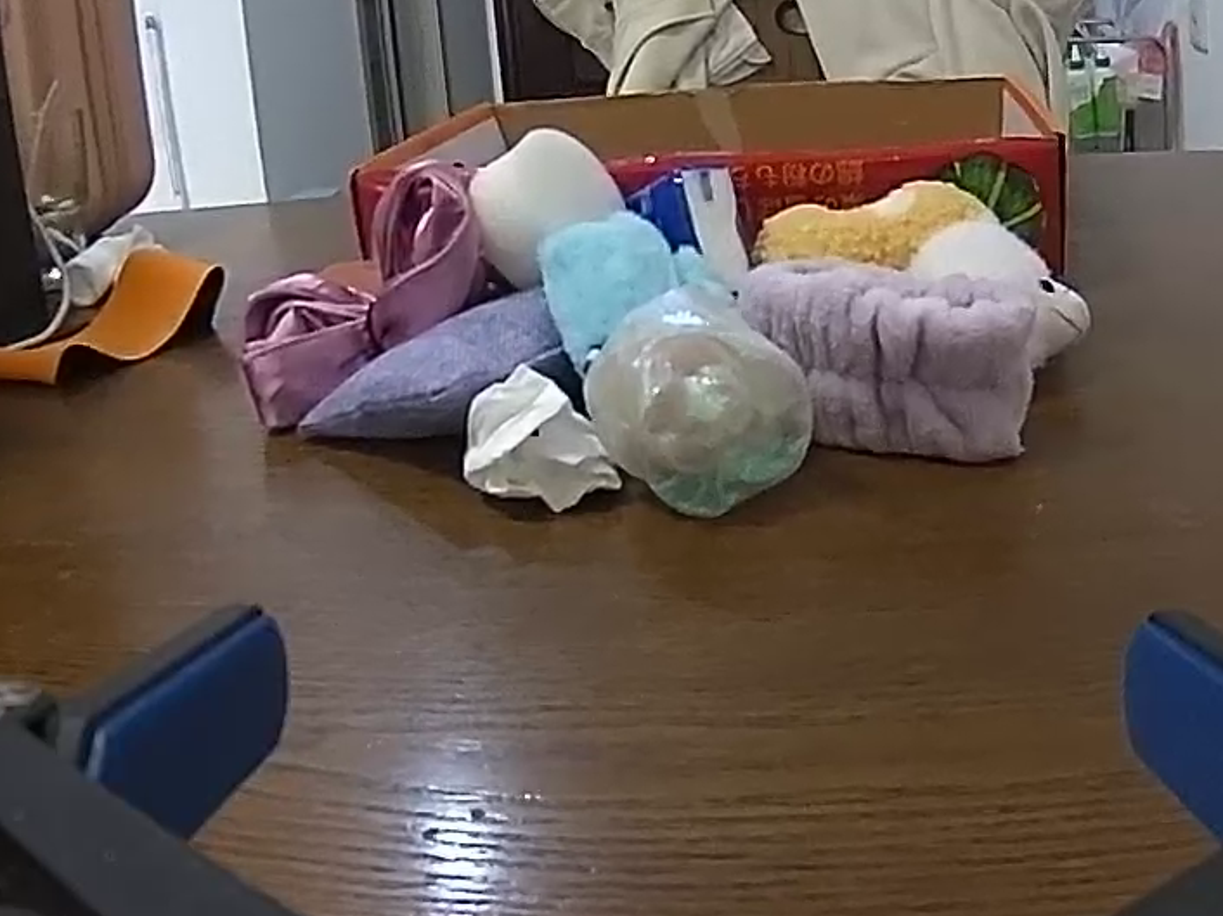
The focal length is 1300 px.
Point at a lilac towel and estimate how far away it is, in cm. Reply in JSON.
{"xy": [924, 366], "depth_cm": 38.4}
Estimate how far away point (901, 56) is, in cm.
132.2
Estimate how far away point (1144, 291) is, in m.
0.547
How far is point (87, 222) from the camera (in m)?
0.768
